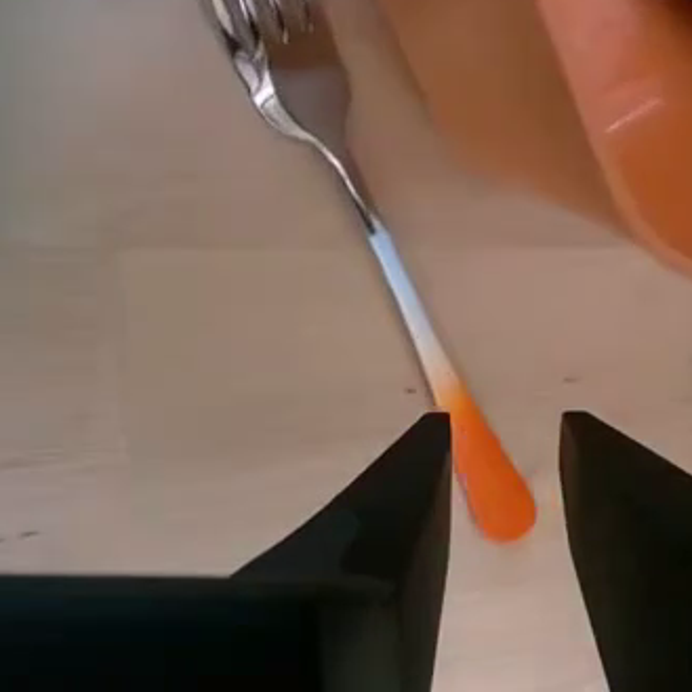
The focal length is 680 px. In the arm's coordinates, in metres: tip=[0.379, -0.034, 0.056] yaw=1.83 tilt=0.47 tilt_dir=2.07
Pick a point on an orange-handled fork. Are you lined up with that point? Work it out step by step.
Orange-handled fork: at (390, 280)
Going straight down, the gripper lands at: (367, 344)
Offset right in the picture ≈ 0.005 m
Offset up in the picture ≈ 0.015 m
Picture right, in the arm's axes = (cos(yaw), sin(yaw)) = (cos(1.83), sin(1.83)) = (-0.256, 0.967)
Picture up, in the arm's axes = (-sin(yaw), cos(yaw)) = (-0.967, -0.256)
Move = offset right × picture right + offset up × picture up = 0.005 × (-0.256, 0.967) + 0.015 × (-0.967, -0.256) = (-0.016, 0.001) m
Goal = tip + move = (0.379, -0.034) + (-0.016, 0.001) = (0.363, -0.033) m
Length of the move = √((-0.016)² + 0.001²) = 0.016 m
Lined up (within 0.02 m)? 0.016 < 0.02, so yes
